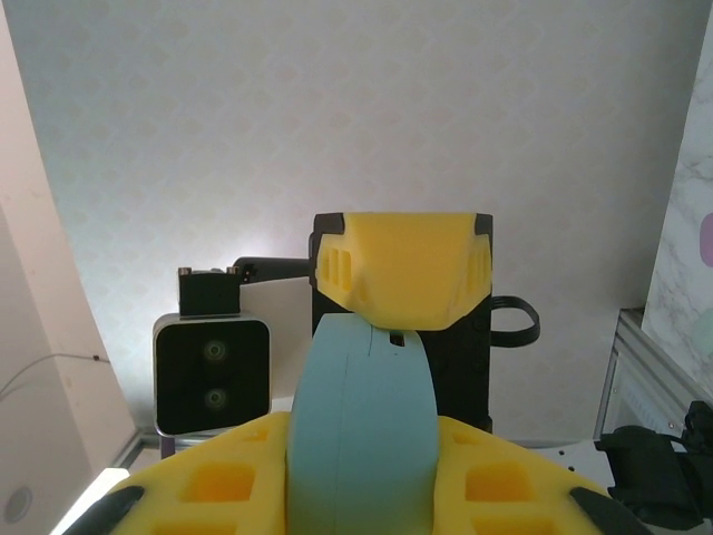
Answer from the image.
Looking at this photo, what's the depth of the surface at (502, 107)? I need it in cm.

Approximately 62.3 centimetres.

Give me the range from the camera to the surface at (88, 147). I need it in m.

0.674 metres or so.

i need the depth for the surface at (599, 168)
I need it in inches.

It's roughly 25.4 inches from the lens.

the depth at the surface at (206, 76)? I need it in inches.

Roughly 24.7 inches from the viewpoint.

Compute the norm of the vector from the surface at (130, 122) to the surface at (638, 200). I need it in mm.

Just about 773 millimetres.

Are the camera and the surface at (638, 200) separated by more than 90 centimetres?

No

